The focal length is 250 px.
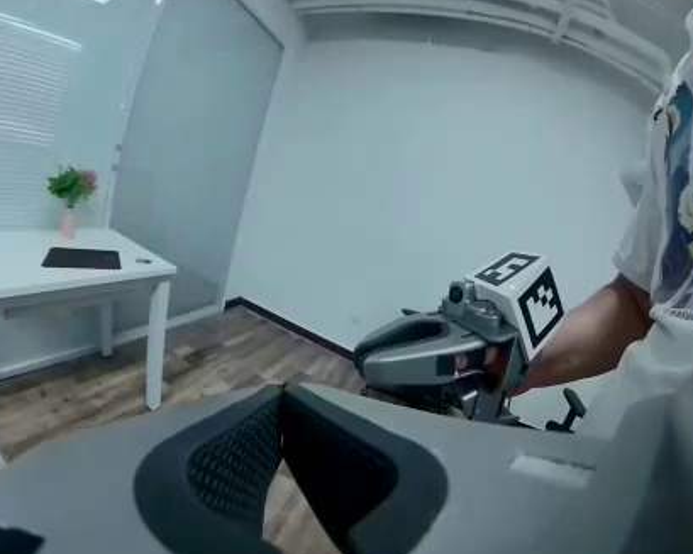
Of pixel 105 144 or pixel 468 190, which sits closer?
pixel 105 144

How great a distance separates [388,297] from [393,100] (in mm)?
1567

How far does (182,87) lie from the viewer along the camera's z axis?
105.1cm

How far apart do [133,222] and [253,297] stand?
1317mm

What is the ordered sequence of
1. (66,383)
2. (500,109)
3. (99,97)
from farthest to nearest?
(500,109)
(66,383)
(99,97)

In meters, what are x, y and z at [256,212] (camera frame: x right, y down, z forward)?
(-0.771, -0.563, 2.079)

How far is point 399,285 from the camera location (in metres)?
2.016

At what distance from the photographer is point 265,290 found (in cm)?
223.1

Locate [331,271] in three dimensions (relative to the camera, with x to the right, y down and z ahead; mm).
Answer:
(-122, -41, 2104)

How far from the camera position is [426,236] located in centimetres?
192.6

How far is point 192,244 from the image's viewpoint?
1592 millimetres

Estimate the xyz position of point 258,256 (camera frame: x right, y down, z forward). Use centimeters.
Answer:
(-78.0, -17.7, 217.8)

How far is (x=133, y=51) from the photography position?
2.266ft

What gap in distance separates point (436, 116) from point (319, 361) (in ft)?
6.969

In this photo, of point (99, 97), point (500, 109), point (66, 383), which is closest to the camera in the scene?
point (99, 97)

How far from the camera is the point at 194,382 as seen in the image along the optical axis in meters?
1.282

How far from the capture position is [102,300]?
632mm

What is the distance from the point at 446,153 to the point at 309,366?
1906mm

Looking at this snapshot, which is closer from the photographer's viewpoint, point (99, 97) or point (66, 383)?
point (99, 97)

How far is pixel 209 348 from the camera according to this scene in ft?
5.329

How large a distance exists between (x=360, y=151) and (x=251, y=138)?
0.891m

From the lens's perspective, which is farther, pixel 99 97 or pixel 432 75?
pixel 432 75

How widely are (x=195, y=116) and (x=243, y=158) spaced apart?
571mm
